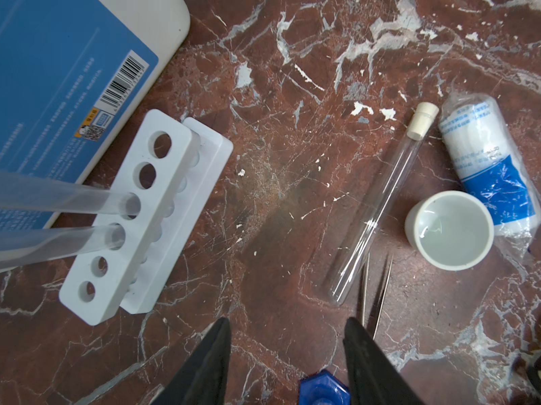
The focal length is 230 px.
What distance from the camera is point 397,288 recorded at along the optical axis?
0.558 feet

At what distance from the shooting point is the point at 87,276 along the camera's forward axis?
165mm

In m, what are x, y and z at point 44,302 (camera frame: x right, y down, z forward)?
(-0.211, 0.088, 0.232)

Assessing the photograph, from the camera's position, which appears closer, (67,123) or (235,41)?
(67,123)

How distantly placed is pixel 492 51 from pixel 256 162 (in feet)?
0.654

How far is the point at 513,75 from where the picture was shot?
15.7 cm

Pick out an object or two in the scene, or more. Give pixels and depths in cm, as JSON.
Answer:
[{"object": "metal tweezers", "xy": [383, 294], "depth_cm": 17.0}, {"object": "white blue-labelled bottle", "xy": [488, 161], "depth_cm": 13.4}, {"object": "small white dish", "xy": [449, 229], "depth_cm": 14.5}, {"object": "white six-hole rack", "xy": [140, 217], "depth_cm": 15.8}]

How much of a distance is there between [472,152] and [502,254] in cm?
8.1

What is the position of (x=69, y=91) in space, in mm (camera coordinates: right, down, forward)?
(-129, -67, 158)

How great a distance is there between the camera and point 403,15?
0.173m

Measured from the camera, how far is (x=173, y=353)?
20.5 centimetres

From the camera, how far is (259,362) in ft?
0.625

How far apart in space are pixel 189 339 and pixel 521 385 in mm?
257

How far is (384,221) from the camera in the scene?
0.568ft

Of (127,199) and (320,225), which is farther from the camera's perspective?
(320,225)

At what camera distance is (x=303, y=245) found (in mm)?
185

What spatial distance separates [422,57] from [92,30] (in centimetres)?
22.8
